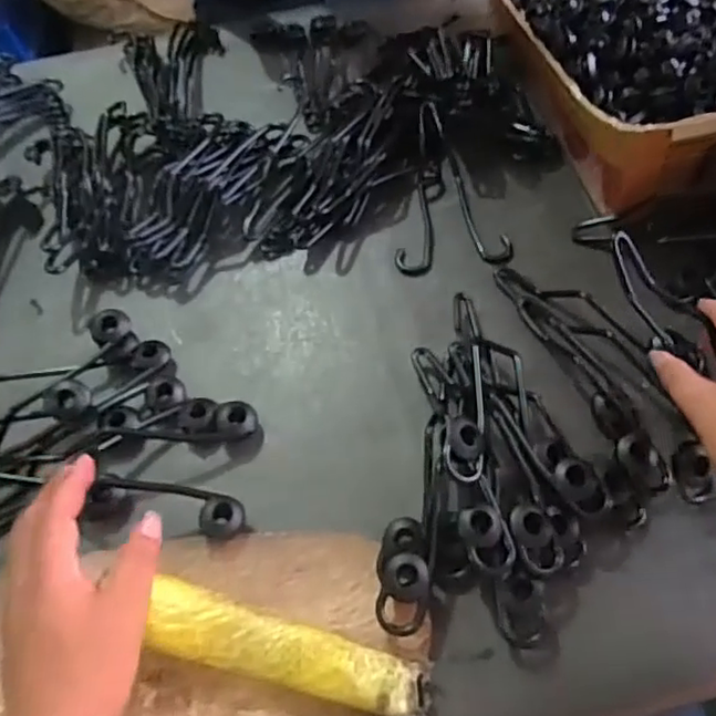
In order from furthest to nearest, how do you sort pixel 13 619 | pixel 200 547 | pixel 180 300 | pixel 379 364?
pixel 180 300 → pixel 379 364 → pixel 200 547 → pixel 13 619

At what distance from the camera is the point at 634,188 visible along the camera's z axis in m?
0.637

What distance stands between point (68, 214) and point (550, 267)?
49.4 cm

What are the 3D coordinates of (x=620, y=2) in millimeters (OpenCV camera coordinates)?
(263, -355, 654)

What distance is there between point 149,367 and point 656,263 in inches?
19.04

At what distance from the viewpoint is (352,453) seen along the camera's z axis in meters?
0.614

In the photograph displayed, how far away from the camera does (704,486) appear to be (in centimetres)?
51.6

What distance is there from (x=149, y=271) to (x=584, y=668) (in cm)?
53.2

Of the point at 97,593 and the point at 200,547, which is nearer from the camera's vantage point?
the point at 97,593

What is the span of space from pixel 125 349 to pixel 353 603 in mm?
320

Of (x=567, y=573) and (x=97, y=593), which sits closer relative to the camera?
(x=97, y=593)

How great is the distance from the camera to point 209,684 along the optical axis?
0.527 metres

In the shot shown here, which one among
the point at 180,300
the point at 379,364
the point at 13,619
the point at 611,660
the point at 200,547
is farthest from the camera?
the point at 180,300

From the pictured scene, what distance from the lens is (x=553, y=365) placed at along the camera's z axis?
626 millimetres

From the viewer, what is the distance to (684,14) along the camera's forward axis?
0.658 m

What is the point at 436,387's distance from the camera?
62.4cm

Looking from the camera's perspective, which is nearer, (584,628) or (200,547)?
(584,628)

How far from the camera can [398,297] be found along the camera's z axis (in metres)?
0.687

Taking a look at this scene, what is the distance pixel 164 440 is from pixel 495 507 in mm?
297

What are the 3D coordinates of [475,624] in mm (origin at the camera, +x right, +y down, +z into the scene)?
(87, 192, 533)

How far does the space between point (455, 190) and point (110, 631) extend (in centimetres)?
52.2

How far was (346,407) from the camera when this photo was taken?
64.1cm

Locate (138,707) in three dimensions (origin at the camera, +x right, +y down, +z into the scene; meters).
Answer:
(-0.148, 0.237, 0.531)
